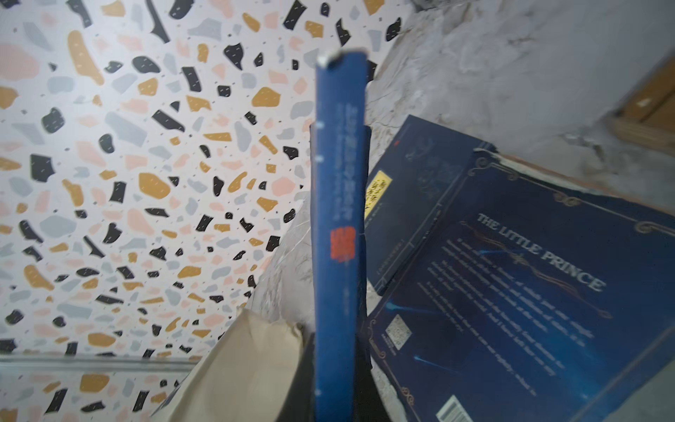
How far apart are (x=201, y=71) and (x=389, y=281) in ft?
1.682

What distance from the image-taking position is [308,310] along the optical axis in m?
0.447

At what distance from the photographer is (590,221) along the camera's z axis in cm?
14.2

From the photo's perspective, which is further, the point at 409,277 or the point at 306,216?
the point at 306,216

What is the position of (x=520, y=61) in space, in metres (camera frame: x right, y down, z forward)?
(0.210, -0.155, 0.264)

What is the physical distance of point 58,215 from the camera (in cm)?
51.7

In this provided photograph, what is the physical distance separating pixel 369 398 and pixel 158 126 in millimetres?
612

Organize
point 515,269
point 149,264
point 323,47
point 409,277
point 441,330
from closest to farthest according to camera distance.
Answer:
point 515,269
point 441,330
point 409,277
point 323,47
point 149,264

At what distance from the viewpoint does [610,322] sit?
0.414 feet

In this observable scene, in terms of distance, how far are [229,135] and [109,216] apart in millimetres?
330

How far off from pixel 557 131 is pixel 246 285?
78.3cm

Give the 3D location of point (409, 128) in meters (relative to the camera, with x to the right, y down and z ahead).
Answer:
(0.100, -0.099, 0.309)

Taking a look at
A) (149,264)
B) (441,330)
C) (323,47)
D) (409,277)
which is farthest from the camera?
(149,264)

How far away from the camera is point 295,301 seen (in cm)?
49.7

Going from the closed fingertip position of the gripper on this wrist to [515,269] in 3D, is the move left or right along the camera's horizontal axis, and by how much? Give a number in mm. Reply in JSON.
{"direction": "right", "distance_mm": 126}

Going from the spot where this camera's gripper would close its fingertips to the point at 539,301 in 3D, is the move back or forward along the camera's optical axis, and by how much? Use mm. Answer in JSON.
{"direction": "forward", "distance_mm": 54}

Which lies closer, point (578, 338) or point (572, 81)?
point (578, 338)

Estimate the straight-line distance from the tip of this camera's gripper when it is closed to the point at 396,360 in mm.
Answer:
153

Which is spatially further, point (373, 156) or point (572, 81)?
point (373, 156)

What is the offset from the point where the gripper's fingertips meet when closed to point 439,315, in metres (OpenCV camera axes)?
(0.089, 0.031, 0.101)

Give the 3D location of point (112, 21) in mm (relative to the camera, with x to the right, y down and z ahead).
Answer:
(-381, -304, 408)

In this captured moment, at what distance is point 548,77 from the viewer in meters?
0.234

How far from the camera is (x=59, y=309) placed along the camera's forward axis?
0.609m

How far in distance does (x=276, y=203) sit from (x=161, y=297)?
0.425 metres

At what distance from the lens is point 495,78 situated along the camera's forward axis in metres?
0.280

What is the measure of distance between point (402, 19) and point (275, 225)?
1.862ft

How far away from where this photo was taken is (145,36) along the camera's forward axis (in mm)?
428
